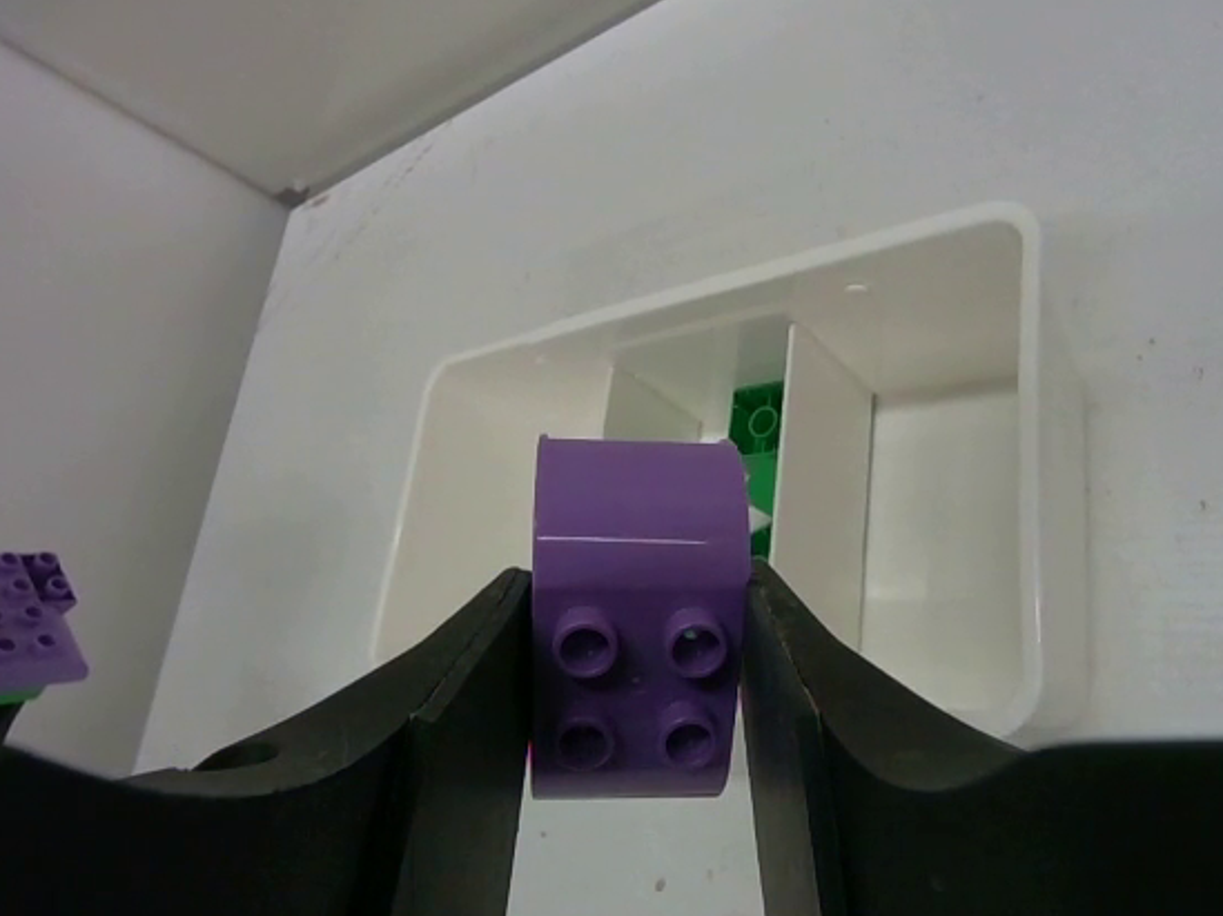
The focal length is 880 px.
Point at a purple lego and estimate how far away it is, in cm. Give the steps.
Location: (638, 638)
Edges: (635, 796), (644, 442)
Span in the image = sqrt((644 - 635)**2 + (796 - 442)**2) = 354 px
Real span ~ 5.5 cm
Depth = focal length * real span / span in the image = 880 * 5.5 / 354 = 13.7 cm
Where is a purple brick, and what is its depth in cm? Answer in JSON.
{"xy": [633, 533], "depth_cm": 12.7}
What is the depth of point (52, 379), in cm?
71.9
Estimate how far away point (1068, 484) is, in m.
0.256
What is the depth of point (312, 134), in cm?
75.8
